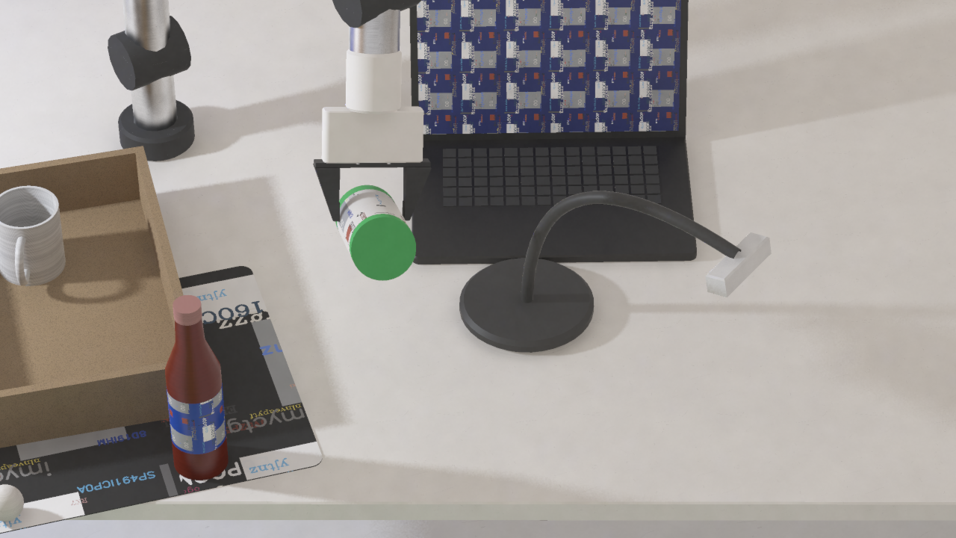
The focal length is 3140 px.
The z-distance from the camera to the bottle at pixel (376, 233) is 3.3 m.
The z-distance from the camera to the laptop at pixel (550, 128) is 3.9 m.
The z-distance from the camera to the mug at pixel (30, 236) is 3.6 m.
The z-distance from the camera to the surface at (207, 421) is 3.4 m.
